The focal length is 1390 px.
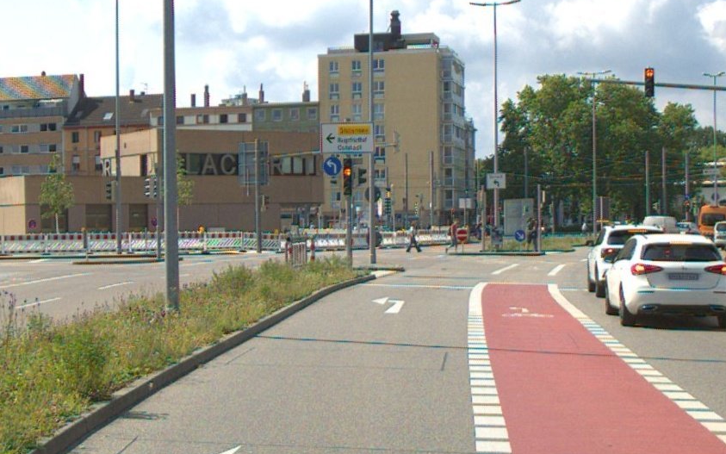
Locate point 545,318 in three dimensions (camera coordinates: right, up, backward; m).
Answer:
(3.07, -1.46, -23.70)

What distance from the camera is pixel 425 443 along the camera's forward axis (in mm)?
10147

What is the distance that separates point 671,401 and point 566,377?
206 cm

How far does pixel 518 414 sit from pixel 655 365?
4.86 meters

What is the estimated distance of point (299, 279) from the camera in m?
31.6

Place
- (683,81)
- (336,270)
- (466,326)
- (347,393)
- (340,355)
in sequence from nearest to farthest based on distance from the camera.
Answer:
(347,393) < (340,355) < (466,326) < (336,270) < (683,81)

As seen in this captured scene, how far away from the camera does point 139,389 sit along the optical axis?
1226 centimetres

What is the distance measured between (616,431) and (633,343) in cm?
841

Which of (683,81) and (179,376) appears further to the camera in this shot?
(683,81)

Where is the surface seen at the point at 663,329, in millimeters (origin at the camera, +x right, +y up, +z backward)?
(4615, -1505, -21788)

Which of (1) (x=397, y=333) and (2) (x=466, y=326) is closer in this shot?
(1) (x=397, y=333)

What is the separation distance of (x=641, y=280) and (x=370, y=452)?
44.2 feet

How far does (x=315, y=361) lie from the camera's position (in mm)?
16062

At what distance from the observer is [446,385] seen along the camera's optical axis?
14.0 metres

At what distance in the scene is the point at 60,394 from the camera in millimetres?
9657

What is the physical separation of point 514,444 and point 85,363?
3.68 meters

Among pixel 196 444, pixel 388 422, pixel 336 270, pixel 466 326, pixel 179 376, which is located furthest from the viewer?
pixel 336 270

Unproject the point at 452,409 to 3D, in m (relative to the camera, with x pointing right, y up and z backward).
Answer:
(0.77, -1.50, -12.08)

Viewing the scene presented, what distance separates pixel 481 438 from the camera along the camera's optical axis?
410 inches

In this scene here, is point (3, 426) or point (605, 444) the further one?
point (605, 444)

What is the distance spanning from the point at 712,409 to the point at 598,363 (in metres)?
3.90

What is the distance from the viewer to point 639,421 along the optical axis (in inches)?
453

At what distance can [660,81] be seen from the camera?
41760mm
